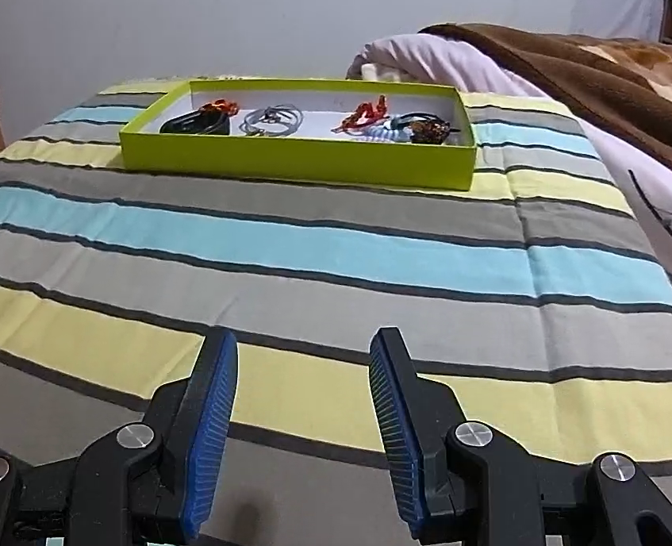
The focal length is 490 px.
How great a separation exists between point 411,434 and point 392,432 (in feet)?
0.033

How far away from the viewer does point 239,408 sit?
19.6cm

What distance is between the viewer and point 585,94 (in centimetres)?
63.3

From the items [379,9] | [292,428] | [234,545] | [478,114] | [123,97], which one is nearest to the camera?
[234,545]

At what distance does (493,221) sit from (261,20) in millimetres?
1239

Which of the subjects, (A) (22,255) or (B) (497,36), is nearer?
(A) (22,255)

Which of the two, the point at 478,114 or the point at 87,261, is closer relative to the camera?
the point at 87,261

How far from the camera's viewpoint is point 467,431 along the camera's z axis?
82 millimetres

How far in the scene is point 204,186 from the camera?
34.6cm

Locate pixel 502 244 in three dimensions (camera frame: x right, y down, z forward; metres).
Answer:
(0.103, -0.016, 0.288)

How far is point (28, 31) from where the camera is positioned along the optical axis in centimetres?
105.5

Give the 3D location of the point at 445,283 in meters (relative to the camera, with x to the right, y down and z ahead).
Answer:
(0.060, 0.006, 0.262)

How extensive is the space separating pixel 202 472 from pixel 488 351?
0.171 metres

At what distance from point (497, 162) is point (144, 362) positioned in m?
0.306

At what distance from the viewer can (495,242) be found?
29.0cm

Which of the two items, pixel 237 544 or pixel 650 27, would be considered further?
pixel 650 27

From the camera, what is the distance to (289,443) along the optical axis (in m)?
0.183

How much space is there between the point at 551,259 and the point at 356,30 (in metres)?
1.347

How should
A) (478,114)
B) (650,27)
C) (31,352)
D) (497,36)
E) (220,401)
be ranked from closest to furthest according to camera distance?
(220,401), (31,352), (478,114), (497,36), (650,27)

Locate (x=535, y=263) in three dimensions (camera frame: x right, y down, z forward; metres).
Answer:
(0.118, -0.003, 0.272)

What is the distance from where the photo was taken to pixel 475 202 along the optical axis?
32.6 cm

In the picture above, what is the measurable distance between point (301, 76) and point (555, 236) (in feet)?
4.263

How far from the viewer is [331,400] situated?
0.202m
